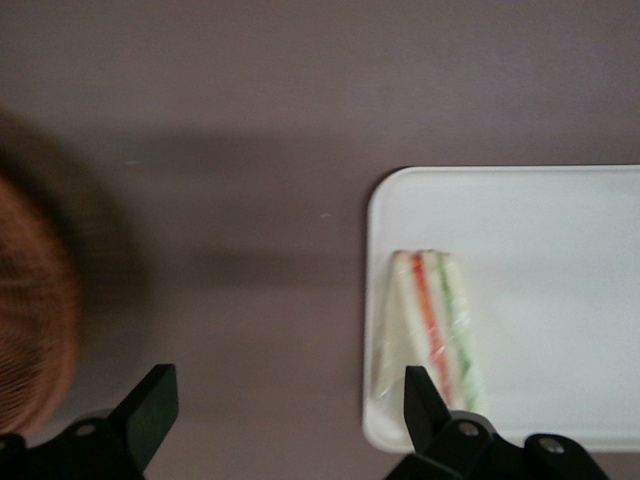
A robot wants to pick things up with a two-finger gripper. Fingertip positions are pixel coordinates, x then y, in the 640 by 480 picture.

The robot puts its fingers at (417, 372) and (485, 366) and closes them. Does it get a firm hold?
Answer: Yes

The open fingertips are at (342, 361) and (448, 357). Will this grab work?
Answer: No

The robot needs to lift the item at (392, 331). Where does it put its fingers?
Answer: [[406, 374], [497, 362]]

